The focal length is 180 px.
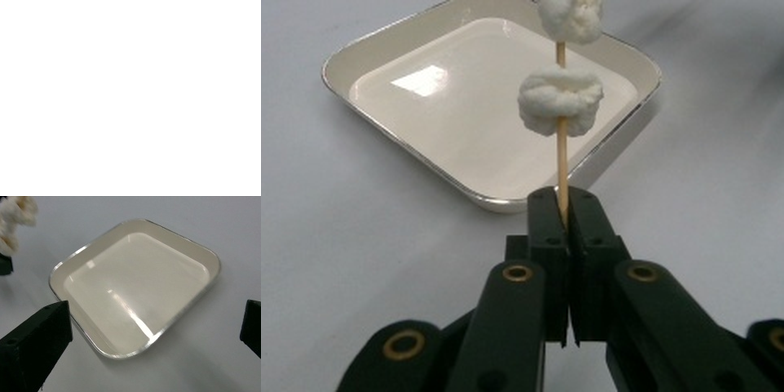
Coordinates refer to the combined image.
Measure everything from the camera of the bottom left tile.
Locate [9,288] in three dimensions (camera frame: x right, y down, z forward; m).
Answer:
(-0.160, -0.007, 0.241)

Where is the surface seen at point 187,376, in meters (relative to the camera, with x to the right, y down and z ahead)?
(0.045, 0.065, 0.137)

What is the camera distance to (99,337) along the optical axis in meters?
0.169

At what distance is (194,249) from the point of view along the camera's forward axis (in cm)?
19.6

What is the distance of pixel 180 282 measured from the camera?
7.39 inches

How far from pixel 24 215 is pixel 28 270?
0.428ft

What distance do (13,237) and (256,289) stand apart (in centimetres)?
23.2

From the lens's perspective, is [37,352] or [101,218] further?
[101,218]

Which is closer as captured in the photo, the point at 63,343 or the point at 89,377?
the point at 63,343

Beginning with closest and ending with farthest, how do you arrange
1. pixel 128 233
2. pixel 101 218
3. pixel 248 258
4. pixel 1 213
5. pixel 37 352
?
1. pixel 37 352
2. pixel 1 213
3. pixel 248 258
4. pixel 128 233
5. pixel 101 218

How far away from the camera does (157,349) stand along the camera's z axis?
15.4 cm

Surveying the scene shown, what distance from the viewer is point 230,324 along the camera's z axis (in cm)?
15.3

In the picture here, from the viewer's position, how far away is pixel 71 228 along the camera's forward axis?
29.9 cm

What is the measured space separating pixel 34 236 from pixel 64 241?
7.0 centimetres

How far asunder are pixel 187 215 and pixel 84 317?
0.671ft

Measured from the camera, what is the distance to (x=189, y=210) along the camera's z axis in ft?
0.867

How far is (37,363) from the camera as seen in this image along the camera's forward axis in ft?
0.218
